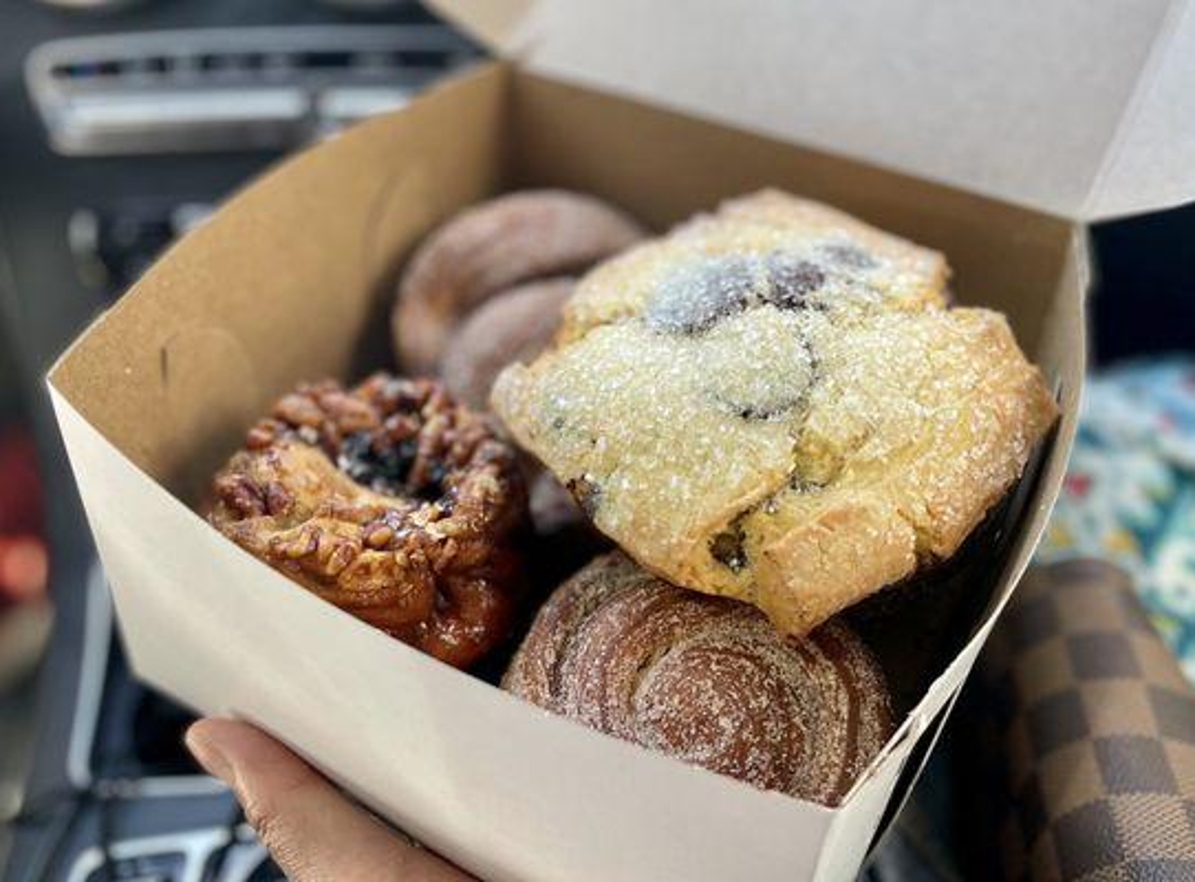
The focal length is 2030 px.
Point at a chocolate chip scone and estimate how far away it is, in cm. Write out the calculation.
Location: (779, 409)
Opposite edges: (497, 382), (1048, 426)
Size in the image = √((1048 - 497)² + (426 - 382)²) = 553 px
True size ≈ 11.3 cm
Distance = focal length × true size / size in the image = 2030 × 11.3 / 553 = 41.5 cm
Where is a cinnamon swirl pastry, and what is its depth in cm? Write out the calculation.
Location: (706, 680)
Opposite edges: (534, 627), (887, 737)
Size in the image = √((887 - 534)² + (737 - 627)²) = 370 px
True size ≈ 7.6 cm
Distance = focal length × true size / size in the image = 2030 × 7.6 / 370 = 41.7 cm
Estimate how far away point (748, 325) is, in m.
0.427
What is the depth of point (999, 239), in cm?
49.7
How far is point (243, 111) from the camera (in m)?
0.603
